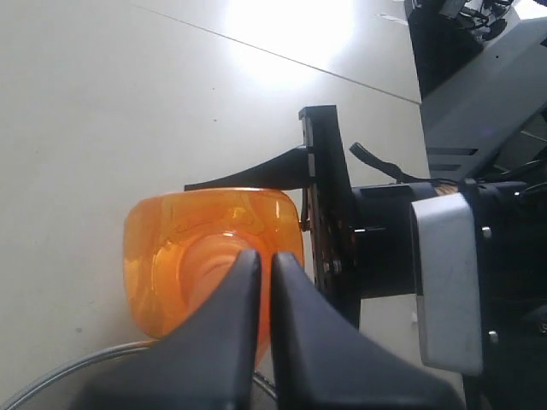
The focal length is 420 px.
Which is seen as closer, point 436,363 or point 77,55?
point 436,363

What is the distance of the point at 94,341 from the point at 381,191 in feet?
0.83

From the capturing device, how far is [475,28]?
92.7cm

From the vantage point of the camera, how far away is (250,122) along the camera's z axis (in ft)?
1.75

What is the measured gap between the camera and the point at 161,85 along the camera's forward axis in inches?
20.99

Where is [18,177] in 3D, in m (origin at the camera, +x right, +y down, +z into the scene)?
(-0.240, -0.008, 0.403)

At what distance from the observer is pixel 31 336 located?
0.32 m

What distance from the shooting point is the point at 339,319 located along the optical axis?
0.08m

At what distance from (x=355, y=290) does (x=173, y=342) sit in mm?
165

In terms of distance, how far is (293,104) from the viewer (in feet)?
1.90

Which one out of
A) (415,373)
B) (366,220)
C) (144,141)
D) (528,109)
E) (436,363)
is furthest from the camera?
(528,109)

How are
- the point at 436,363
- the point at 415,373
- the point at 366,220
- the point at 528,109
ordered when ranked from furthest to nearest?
1. the point at 528,109
2. the point at 366,220
3. the point at 436,363
4. the point at 415,373

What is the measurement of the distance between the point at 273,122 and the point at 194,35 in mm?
197

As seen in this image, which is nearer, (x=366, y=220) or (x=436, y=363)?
(x=436, y=363)

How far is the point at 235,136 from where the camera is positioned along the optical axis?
0.51 m

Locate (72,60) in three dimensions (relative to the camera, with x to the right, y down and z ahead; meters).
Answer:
(-0.244, -0.154, 0.519)

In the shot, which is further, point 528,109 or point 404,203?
point 528,109

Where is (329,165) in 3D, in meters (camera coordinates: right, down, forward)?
(0.031, -0.011, 0.226)

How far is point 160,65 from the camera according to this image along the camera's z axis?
1.826ft

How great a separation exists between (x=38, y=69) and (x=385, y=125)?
1.475 ft

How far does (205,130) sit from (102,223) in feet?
0.55

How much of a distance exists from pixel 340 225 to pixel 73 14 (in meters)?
0.53

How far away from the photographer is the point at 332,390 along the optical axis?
0.174 ft
